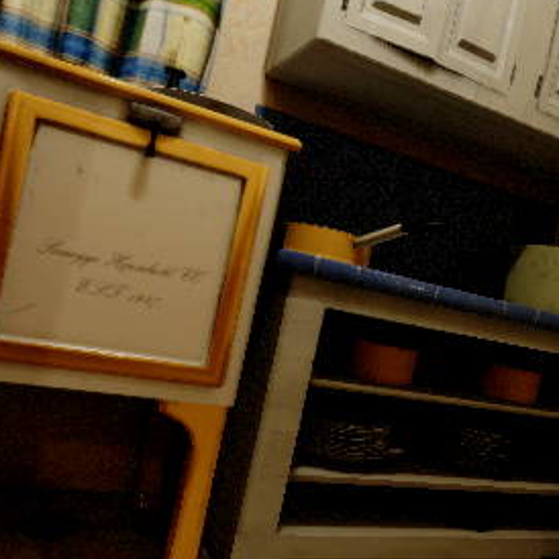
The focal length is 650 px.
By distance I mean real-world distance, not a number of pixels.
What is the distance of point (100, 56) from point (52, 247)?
0.78 meters

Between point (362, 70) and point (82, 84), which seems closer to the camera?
point (82, 84)

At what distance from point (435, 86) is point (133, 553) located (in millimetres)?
1453

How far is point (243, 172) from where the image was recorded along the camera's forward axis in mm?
1478

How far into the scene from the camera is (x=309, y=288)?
1.56 metres

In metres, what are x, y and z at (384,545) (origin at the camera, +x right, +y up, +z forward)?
(0.28, -0.71, 1.67)

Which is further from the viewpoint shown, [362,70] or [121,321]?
[362,70]

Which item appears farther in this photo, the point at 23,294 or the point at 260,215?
the point at 260,215

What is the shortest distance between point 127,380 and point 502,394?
3.65 feet

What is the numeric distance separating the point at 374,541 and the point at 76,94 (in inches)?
49.0

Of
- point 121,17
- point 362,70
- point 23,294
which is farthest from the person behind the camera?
point 121,17

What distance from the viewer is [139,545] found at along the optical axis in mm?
1740

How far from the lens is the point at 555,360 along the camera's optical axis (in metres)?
2.23

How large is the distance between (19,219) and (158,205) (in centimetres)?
25

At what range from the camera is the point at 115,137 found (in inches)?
55.2

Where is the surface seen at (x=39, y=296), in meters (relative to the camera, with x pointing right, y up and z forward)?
(-0.44, -0.04, 1.39)

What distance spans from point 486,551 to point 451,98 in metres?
1.32

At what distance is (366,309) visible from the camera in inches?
63.3

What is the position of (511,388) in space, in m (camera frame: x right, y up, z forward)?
(0.72, -0.34, 1.92)

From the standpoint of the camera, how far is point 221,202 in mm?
1478

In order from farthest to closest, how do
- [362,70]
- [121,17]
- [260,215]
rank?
[121,17], [362,70], [260,215]

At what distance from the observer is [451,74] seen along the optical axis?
1.80 metres

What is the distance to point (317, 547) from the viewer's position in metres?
1.62
